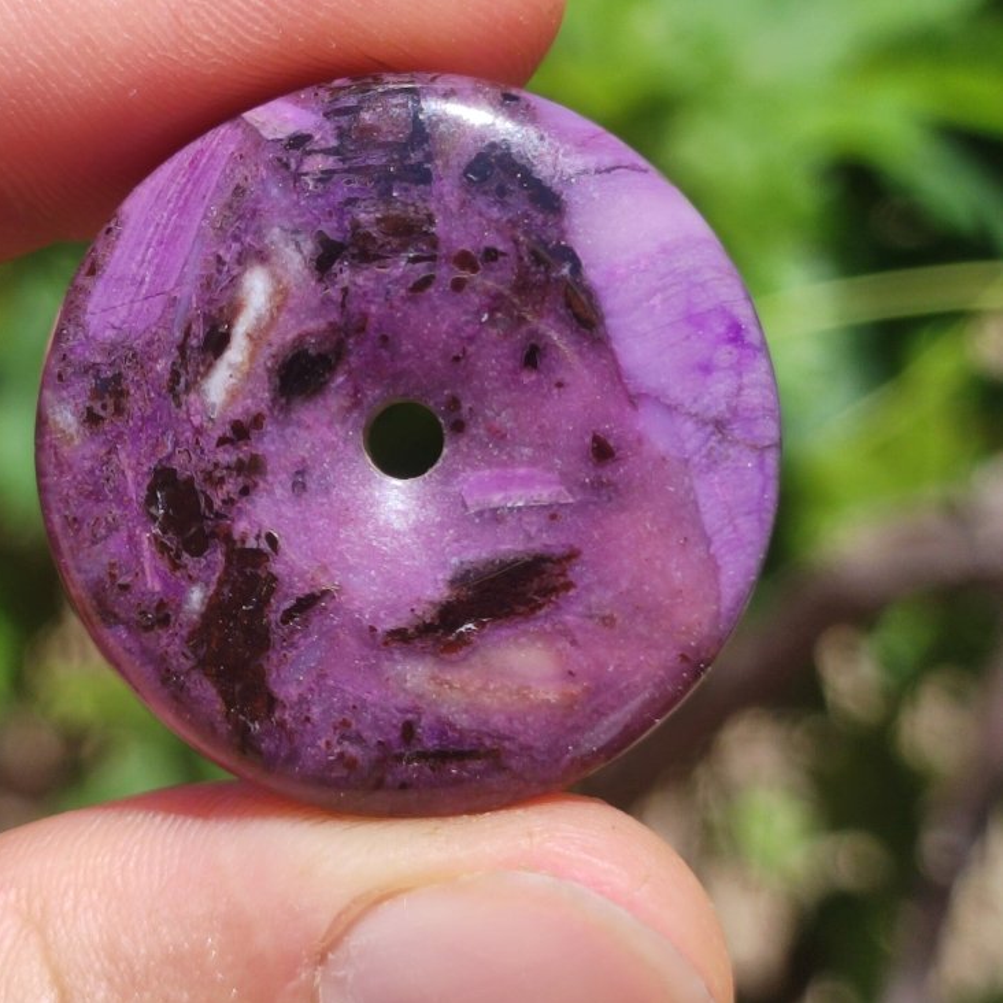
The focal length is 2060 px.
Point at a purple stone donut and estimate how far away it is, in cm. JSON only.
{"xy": [373, 384], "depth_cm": 8.7}
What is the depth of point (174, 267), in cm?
8.8
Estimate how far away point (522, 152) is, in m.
0.089
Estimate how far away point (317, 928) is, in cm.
8.4
